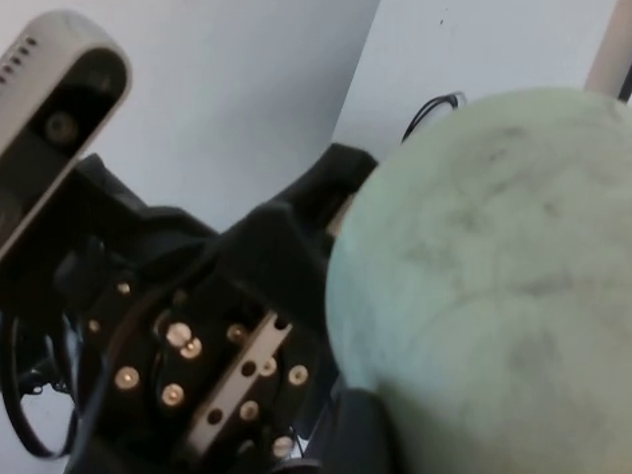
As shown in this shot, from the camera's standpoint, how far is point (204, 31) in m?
1.502

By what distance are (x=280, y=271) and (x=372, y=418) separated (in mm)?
102

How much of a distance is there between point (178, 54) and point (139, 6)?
10.9 cm

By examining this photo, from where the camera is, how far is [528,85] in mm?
754

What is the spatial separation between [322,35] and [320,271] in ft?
4.564

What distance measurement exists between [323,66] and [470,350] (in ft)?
4.919

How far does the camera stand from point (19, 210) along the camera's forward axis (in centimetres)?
21.3

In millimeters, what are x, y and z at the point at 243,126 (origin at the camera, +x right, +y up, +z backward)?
(-143, 217, -1588)

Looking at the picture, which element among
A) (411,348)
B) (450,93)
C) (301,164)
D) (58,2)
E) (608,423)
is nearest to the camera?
(608,423)

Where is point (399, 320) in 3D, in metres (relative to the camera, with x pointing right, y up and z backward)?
(0.011, -0.011, -0.111)

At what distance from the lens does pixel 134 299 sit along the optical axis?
22.0 centimetres

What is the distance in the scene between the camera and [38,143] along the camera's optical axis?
0.211 metres

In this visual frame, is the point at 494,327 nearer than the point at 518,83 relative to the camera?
Yes

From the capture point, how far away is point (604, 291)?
9.4 centimetres

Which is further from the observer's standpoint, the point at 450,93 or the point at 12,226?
the point at 450,93

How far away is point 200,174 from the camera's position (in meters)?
1.612

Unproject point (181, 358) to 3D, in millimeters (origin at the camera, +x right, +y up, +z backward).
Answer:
(-37, -33, -221)

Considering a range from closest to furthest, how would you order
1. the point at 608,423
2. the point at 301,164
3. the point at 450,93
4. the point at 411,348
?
the point at 608,423 → the point at 411,348 → the point at 450,93 → the point at 301,164

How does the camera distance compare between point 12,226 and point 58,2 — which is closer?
point 12,226

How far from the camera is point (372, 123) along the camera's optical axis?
1.108 m

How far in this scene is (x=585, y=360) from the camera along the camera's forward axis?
8.9 centimetres

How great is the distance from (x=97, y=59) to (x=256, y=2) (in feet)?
4.403

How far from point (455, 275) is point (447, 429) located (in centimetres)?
2.0
